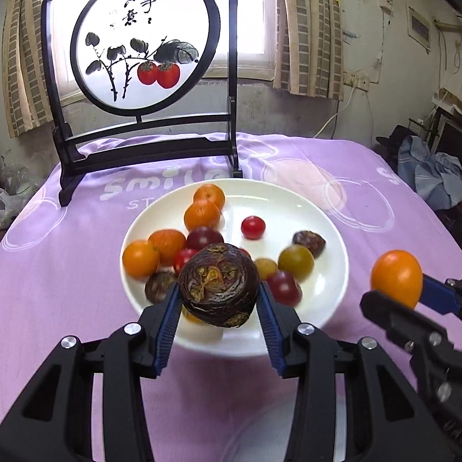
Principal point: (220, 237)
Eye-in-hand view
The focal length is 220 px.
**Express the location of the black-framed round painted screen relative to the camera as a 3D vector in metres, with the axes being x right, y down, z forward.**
[-0.115, -0.286, 0.254]

